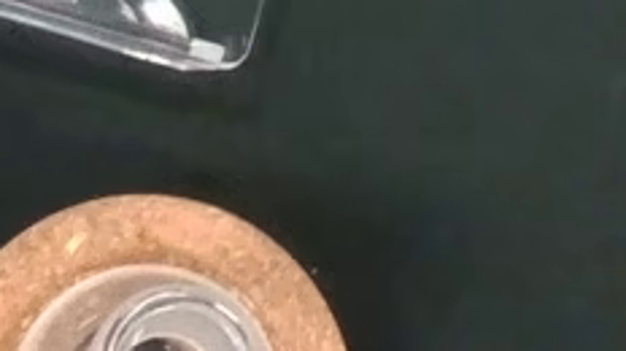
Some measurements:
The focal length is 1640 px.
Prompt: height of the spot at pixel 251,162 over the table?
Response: It's 0.000 meters up.

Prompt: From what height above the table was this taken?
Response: The camera is at 0.329 meters.

